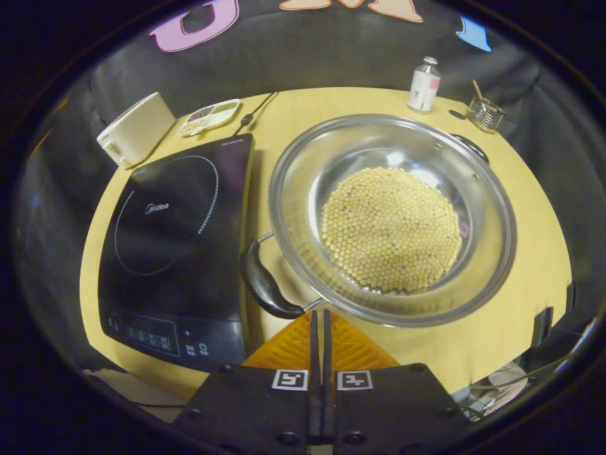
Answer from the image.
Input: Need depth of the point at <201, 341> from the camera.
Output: 15.0 centimeters
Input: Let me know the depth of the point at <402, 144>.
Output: 24.1 centimeters
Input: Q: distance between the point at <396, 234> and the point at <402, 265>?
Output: 4.3 centimeters
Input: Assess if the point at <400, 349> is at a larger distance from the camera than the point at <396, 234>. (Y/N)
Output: N
